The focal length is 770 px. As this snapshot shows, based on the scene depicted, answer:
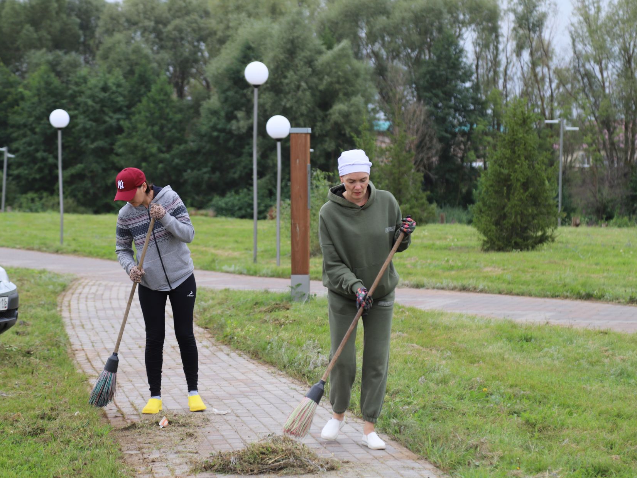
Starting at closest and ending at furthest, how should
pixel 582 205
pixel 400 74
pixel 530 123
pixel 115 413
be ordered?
pixel 115 413 → pixel 530 123 → pixel 582 205 → pixel 400 74

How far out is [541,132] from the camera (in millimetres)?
41300

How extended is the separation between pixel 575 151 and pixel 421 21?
14.6 meters

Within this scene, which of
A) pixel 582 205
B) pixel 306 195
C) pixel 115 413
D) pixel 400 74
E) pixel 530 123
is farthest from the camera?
pixel 400 74

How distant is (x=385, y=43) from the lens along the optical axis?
51701mm

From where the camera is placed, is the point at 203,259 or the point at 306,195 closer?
the point at 306,195

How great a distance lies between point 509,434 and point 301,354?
8.50 feet

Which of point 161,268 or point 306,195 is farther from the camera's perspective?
point 306,195

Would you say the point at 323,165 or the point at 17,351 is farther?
the point at 323,165

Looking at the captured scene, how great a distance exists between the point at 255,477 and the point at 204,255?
585 inches

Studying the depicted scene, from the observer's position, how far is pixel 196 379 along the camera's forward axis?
5438 mm

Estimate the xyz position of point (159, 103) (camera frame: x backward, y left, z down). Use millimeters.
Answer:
(-51554, 10714, -9092)

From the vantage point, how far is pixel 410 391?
5554mm

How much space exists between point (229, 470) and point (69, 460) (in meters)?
0.89

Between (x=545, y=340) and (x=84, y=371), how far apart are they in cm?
439

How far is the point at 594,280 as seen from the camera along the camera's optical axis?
1202cm

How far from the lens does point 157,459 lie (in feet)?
14.1

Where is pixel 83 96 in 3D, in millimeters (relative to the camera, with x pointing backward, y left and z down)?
(-51427, 15771, -9585)

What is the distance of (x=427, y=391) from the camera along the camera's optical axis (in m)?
5.60

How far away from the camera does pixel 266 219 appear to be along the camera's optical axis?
43.0 m

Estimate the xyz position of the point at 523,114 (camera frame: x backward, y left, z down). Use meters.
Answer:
(-17.49, -4.62, -2.81)

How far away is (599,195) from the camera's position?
4036 centimetres

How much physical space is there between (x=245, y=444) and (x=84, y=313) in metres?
6.05
